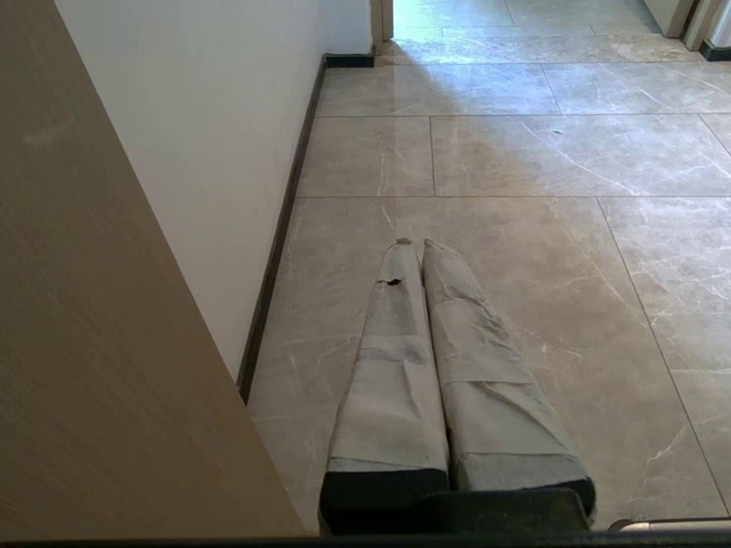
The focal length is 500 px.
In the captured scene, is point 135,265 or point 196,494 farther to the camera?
point 196,494

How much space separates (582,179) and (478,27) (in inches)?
42.22

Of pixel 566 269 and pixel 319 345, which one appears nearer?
pixel 319 345

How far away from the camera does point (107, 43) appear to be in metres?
0.49

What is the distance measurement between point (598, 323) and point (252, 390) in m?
0.67

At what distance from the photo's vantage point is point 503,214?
1.20m

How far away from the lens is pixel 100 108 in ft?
0.69

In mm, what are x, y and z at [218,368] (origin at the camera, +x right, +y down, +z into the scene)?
(-103, 67, 349)

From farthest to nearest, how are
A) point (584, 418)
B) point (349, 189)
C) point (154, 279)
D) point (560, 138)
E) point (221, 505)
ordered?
1. point (560, 138)
2. point (349, 189)
3. point (584, 418)
4. point (221, 505)
5. point (154, 279)

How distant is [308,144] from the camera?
4.806 feet

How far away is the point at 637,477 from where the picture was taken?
0.75 m

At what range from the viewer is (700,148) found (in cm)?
135.4

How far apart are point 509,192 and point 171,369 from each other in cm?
112.6

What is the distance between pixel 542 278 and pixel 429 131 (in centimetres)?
64.2

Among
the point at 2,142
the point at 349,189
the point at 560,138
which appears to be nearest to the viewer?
the point at 2,142

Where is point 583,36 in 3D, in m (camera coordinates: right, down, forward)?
(0.852, -0.927, 1.918)

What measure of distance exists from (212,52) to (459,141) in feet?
2.78

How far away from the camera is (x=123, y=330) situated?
0.727ft

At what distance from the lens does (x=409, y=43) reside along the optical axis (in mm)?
1946

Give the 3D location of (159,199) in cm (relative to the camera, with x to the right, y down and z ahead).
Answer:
(-24.7, -8.9, 60.0)

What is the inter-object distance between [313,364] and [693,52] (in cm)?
182.9

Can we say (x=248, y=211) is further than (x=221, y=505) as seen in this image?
Yes

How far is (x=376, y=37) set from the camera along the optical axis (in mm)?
1820
